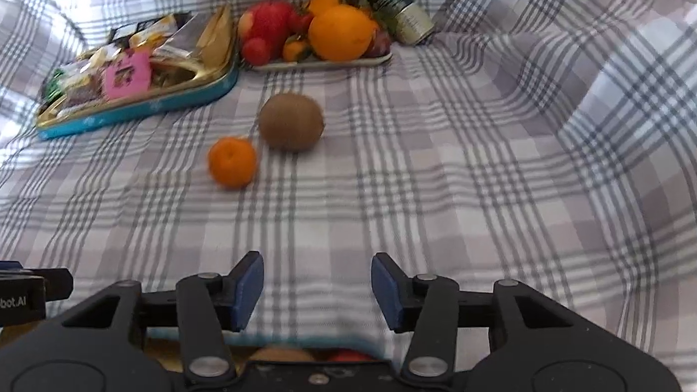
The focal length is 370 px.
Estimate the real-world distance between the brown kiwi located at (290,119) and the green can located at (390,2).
about 27.0 cm
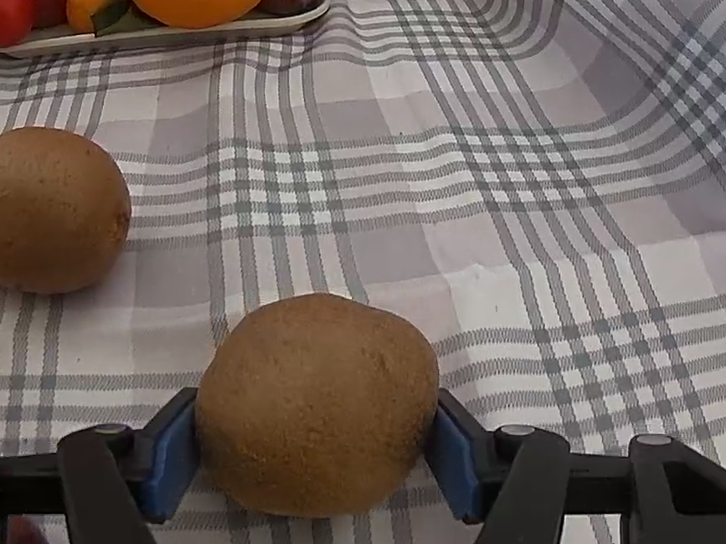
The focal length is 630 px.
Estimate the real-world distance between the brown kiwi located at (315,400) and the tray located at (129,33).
about 22.7 cm
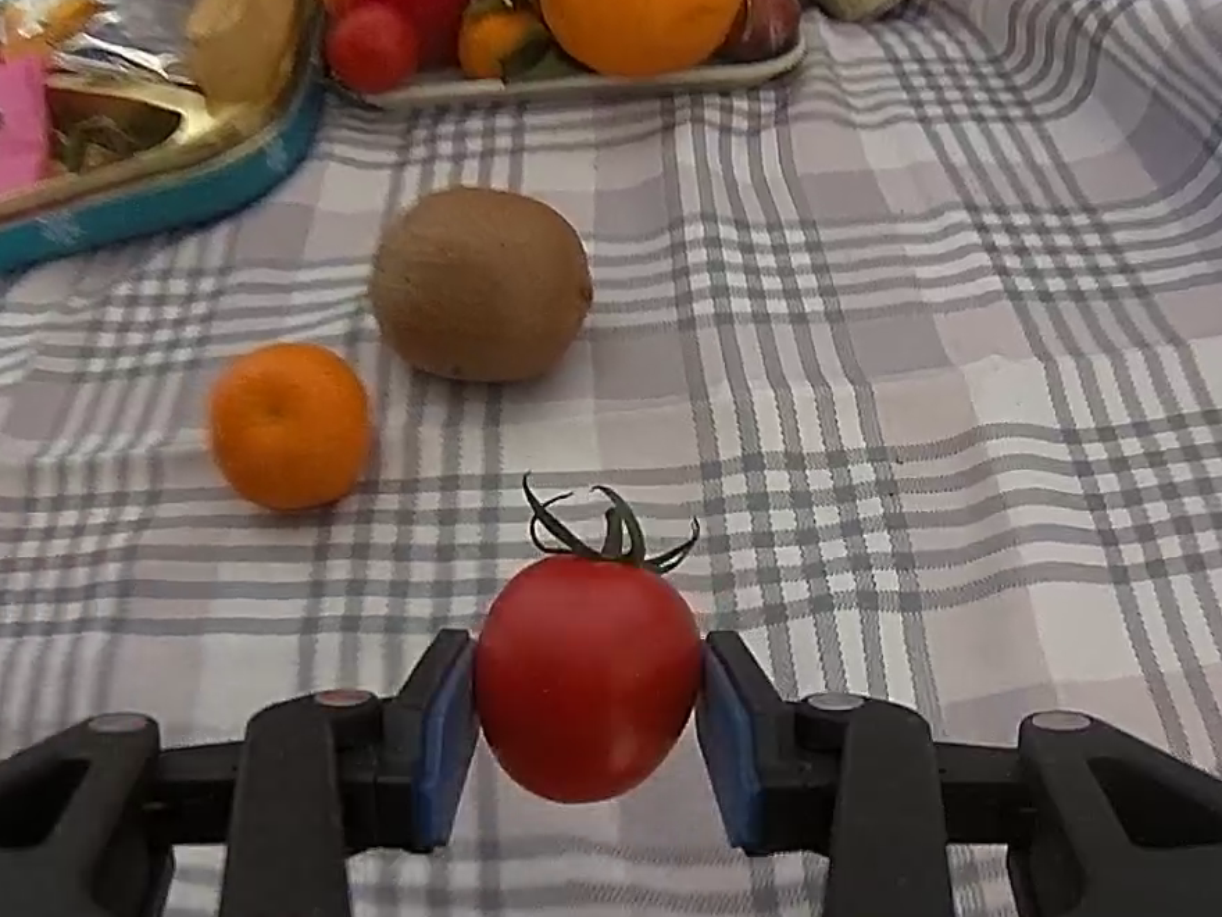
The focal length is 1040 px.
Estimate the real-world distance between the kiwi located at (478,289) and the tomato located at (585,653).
about 15.1 cm
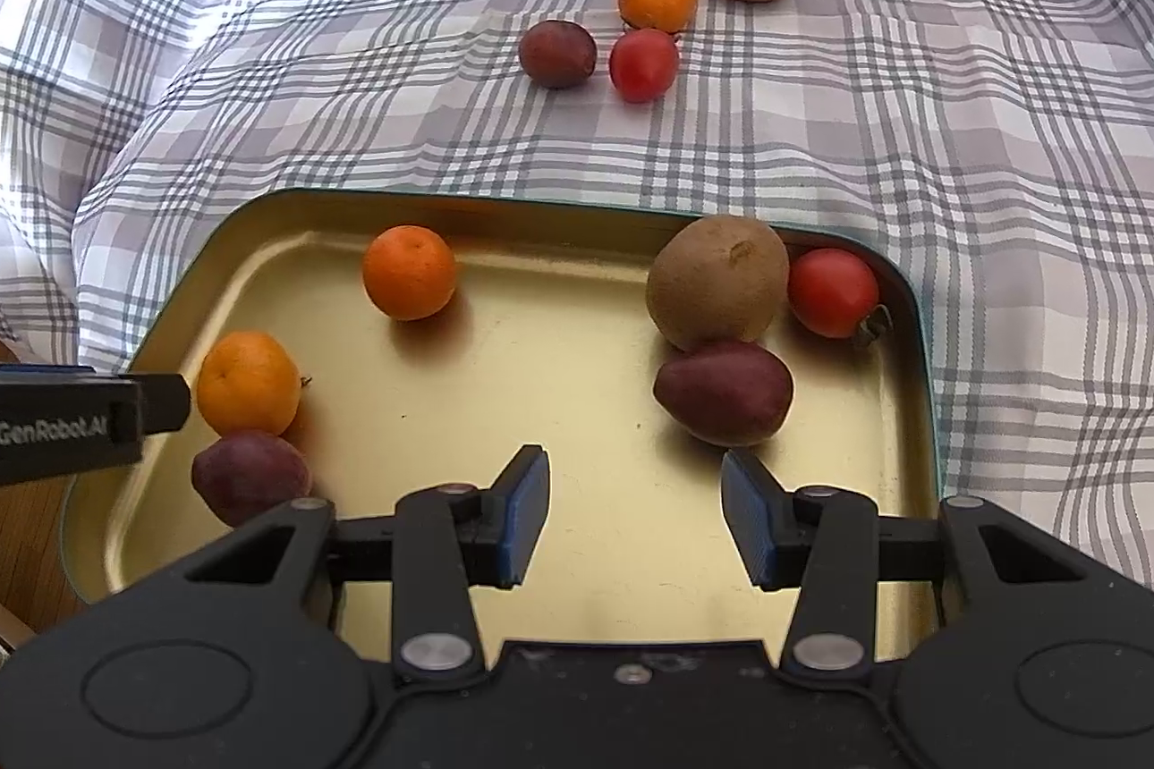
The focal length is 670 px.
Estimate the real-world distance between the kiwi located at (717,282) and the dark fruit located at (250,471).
about 17.5 cm
